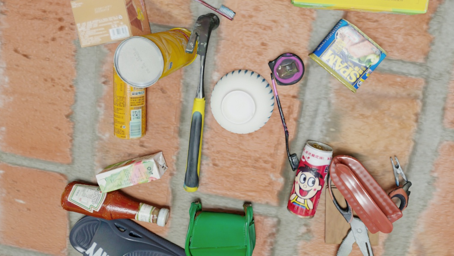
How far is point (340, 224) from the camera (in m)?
0.728
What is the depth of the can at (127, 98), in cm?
72.0
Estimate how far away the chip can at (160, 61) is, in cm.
61.7
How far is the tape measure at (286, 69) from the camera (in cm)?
68.6
